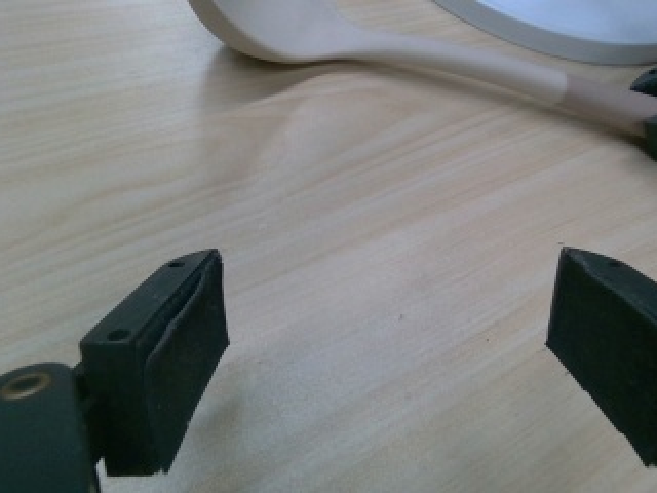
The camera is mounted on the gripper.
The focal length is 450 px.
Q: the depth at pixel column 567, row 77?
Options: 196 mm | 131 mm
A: 196 mm
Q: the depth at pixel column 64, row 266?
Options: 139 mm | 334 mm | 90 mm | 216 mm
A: 139 mm
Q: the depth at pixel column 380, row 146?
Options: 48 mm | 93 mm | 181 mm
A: 181 mm
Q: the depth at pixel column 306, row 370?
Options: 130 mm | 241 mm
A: 130 mm
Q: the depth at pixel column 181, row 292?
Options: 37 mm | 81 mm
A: 81 mm
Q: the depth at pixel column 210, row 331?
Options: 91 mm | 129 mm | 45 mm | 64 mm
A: 91 mm
